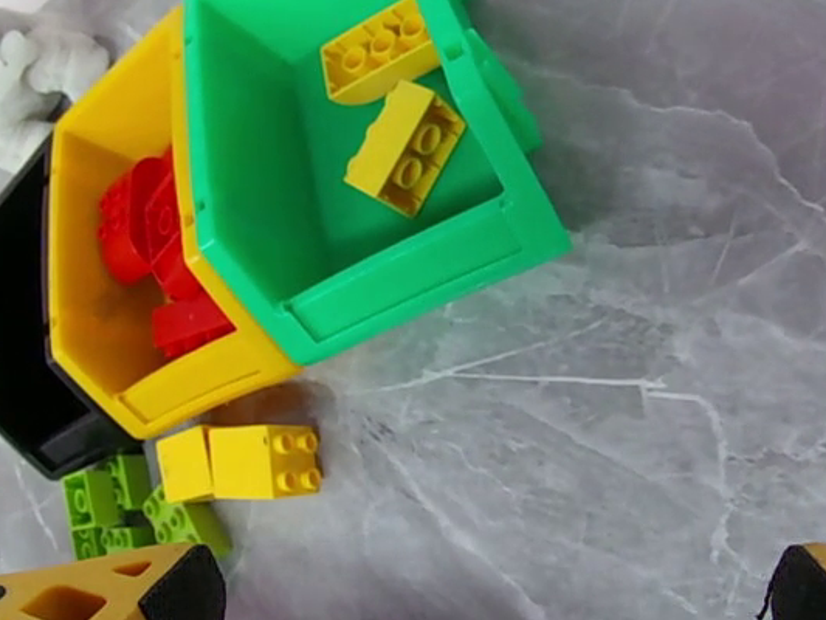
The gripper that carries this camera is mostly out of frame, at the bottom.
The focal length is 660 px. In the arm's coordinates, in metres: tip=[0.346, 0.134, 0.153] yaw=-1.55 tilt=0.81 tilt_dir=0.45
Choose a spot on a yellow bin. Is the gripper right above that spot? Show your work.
Yellow bin: at (123, 124)
Where the gripper would land: (662, 494)
Offset right in the image: about -0.266 m
Offset up in the image: about 0.184 m
Image right, in the arm's axes = (cos(yaw), sin(yaw)) = (cos(-1.55), sin(-1.55)) = (0.021, -1.000)
Image up, in the arm's axes = (-sin(yaw), cos(yaw)) = (1.000, 0.021)
Move = offset right * image right + offset up * image up = -0.266 * (0.021, -1.000) + 0.184 * (1.000, 0.021) = (0.178, 0.270) m
New position = tip + move = (0.346, 0.134) + (0.178, 0.270) = (0.524, 0.404) m
Length of the move = sqrt(0.178^2 + 0.270^2) = 0.323 m
Lined up (within 0.02 m)? 0.323 >= 0.02, so no
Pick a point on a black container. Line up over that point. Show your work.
Black container: at (37, 408)
Where the gripper would land: (662, 494)
Offset right in the image: about -0.371 m
Offset up in the image: about 0.024 m
Image right, in the arm's axes = (cos(yaw), sin(yaw)) = (cos(-1.55), sin(-1.55)) = (0.021, -1.000)
Image up, in the arm's axes = (-sin(yaw), cos(yaw)) = (1.000, 0.021)
Move = offset right * image right + offset up * image up = -0.371 * (0.021, -1.000) + 0.024 * (1.000, 0.021) = (0.016, 0.372) m
New position = tip + move = (0.346, 0.134) + (0.016, 0.372) = (0.362, 0.506) m
Length of the move = sqrt(0.016^2 + 0.372^2) = 0.372 m
Lined up before moving (within 0.02 m)? 0.372 >= 0.02, so no
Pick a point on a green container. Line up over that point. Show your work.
Green container: at (287, 6)
Where the gripper would land: (662, 494)
Offset right in the image: about -0.153 m
Offset up in the image: about 0.222 m
Image right, in the arm's axes = (cos(yaw), sin(yaw)) = (cos(-1.55), sin(-1.55)) = (0.021, -1.000)
Image up, in the arm's axes = (-sin(yaw), cos(yaw)) = (1.000, 0.021)
Move = offset right * image right + offset up * image up = -0.153 * (0.021, -1.000) + 0.222 * (1.000, 0.021) = (0.219, 0.158) m
New position = tip + move = (0.346, 0.134) + (0.219, 0.158) = (0.565, 0.292) m
Length of the move = sqrt(0.219^2 + 0.158^2) = 0.270 m
Lined up before moving (within 0.02 m)? 0.270 >= 0.02, so no
